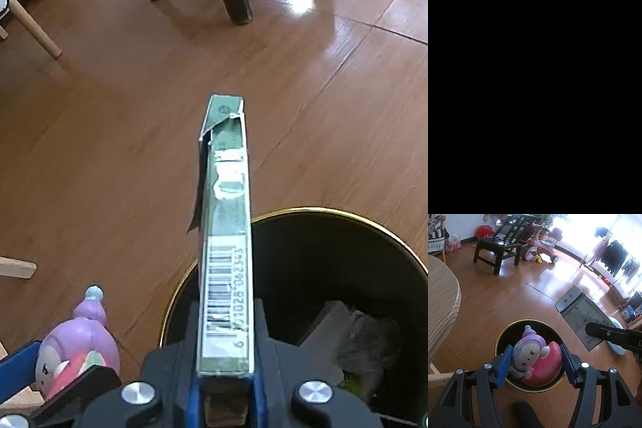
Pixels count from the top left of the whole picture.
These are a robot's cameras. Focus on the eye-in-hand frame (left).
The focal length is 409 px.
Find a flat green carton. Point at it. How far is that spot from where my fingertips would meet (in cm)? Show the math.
Where the fingertips would meet: pixel (229, 328), depth ≈ 12.9 cm
Flat green carton: pixel (224, 245), depth ≈ 10.5 cm
Ahead = object depth - fingertip depth = 10.5 - 12.9 = -2.4 cm
Right of the fingertips ≈ -0.1 cm
Down from the fingertips ≈ -2.9 cm
Straight-line distance = √(ahead² + right² + down²) = √((-2.4)² + (-0.1)² + (-2.9)²) = 3.8 cm
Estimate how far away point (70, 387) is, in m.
0.133
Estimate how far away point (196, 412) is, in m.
0.075
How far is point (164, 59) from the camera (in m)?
0.947
